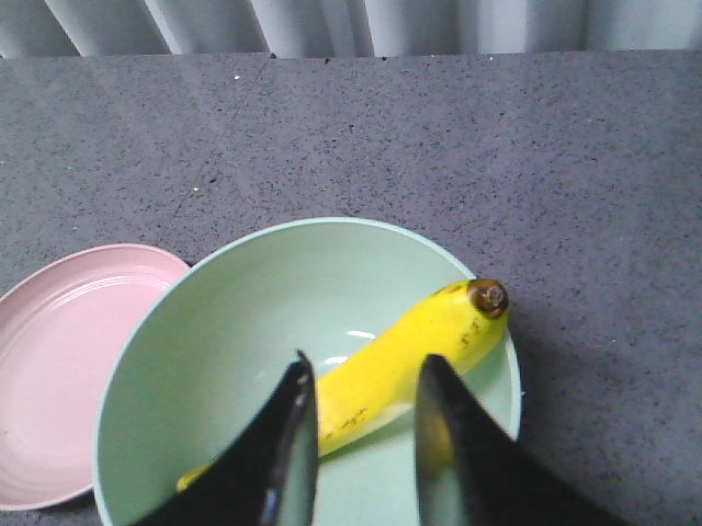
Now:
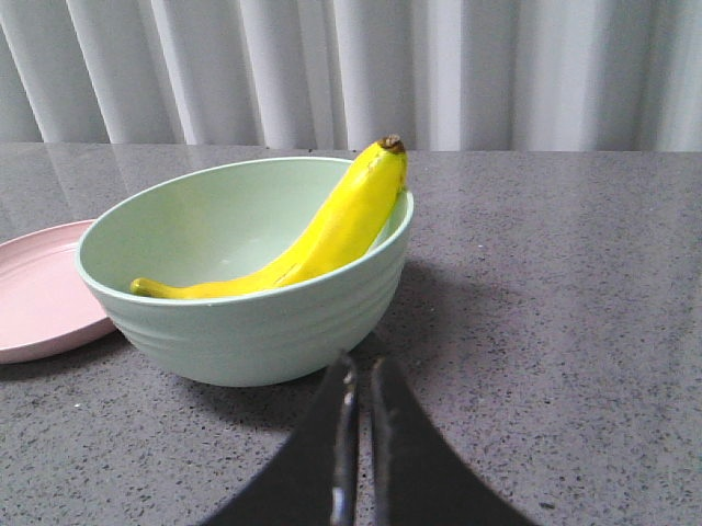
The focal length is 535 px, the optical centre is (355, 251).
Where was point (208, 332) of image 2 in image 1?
out of view
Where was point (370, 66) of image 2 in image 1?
out of view
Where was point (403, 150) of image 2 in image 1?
[499, 284]
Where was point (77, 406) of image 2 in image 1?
out of view
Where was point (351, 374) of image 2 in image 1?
on the gripper
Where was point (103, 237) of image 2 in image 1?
[118, 403]
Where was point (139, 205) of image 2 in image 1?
[150, 327]
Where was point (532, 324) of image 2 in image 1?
[650, 424]
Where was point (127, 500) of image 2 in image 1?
out of view
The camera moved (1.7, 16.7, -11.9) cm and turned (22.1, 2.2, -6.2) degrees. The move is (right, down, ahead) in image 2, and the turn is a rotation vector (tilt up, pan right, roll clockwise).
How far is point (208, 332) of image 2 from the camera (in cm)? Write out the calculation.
In image 1: out of view, so can't triangulate
Depth by eye ≈ 25.0 cm
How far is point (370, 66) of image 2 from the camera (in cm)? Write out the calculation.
In image 1: out of view, so can't triangulate
Depth by eye ≈ 68.6 cm
